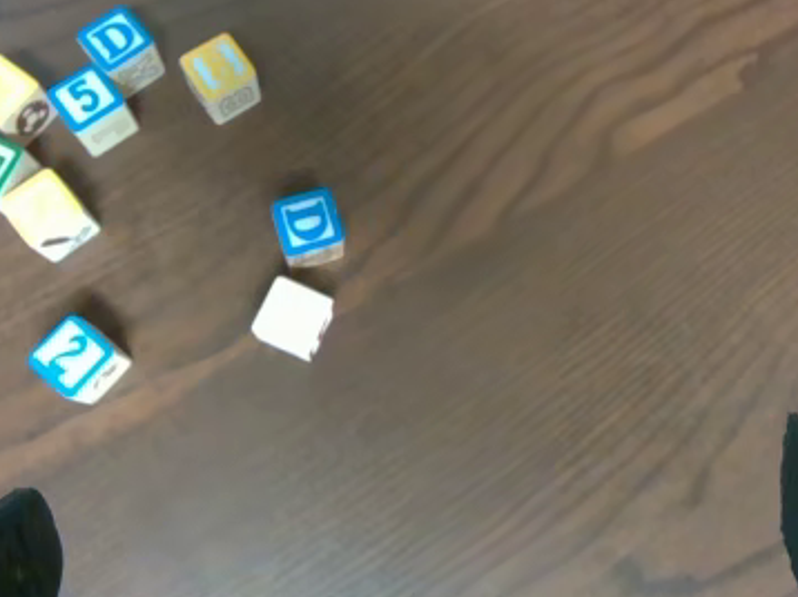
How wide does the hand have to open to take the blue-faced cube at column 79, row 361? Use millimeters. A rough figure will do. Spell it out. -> forty millimetres
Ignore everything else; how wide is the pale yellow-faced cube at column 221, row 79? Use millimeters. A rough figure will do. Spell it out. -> thirty-five millimetres
